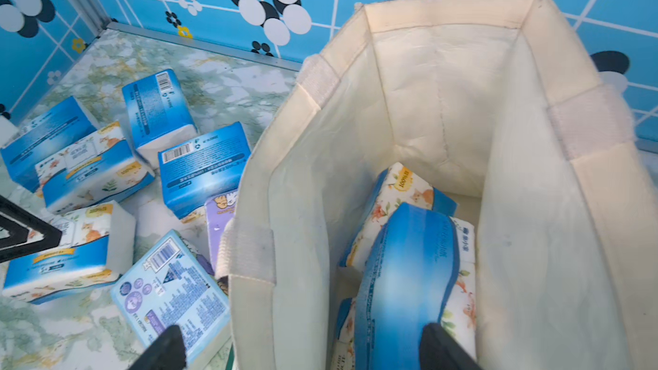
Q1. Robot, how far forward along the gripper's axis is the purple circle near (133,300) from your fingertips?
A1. Approximately 0.199 m

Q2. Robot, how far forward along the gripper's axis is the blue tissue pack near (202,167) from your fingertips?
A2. Approximately 0.334 m

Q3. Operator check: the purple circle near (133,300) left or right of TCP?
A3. Left

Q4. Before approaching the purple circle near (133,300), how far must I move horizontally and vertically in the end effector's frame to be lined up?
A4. Left 0.191 m, down 0.213 m

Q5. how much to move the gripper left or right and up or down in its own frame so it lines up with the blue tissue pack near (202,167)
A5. Left 0.133 m, down 0.117 m

